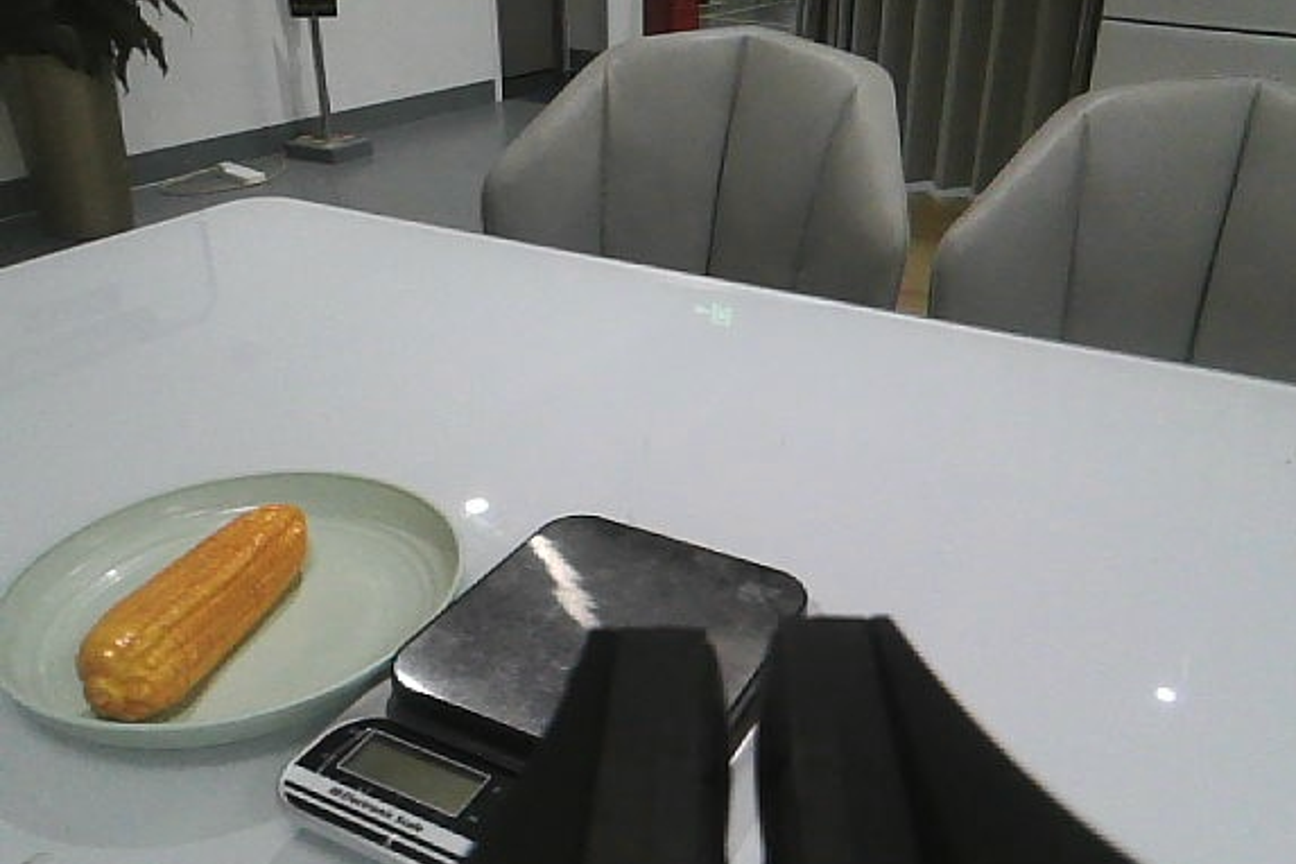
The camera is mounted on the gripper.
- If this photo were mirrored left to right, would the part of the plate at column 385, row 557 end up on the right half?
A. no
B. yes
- B.
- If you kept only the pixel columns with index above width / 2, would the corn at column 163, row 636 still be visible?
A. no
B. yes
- A.
